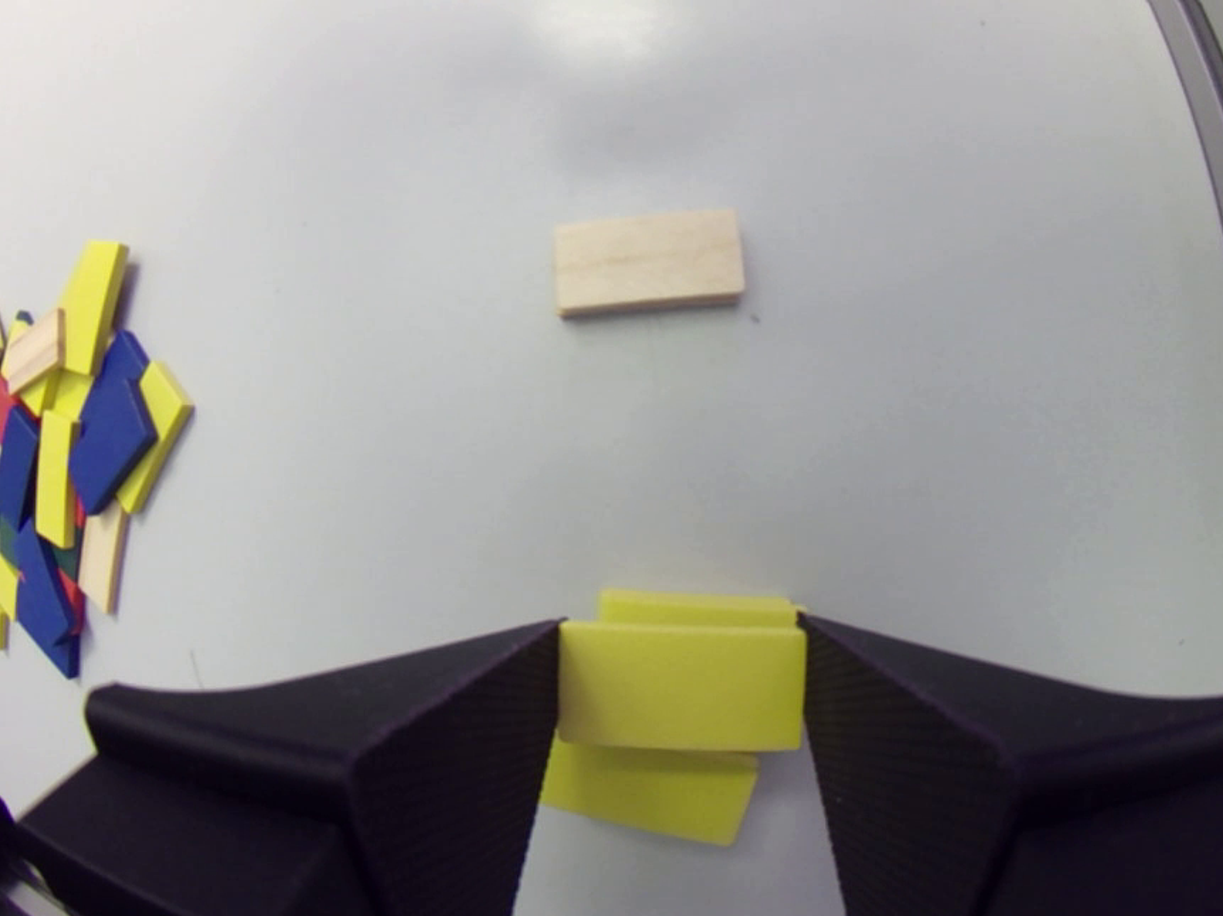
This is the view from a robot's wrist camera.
range the yellow brick @ [682, 688] to the wooden brick @ [649, 260]	9 centimeters.
physical length of the wooden brick @ [649, 260]	4 centimeters.
